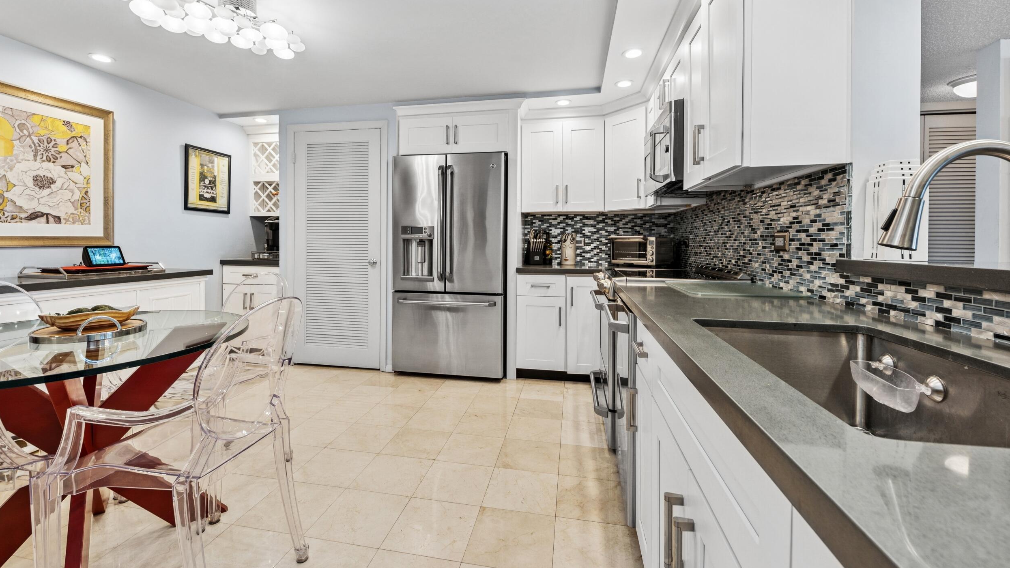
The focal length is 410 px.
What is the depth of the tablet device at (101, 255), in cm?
257.5
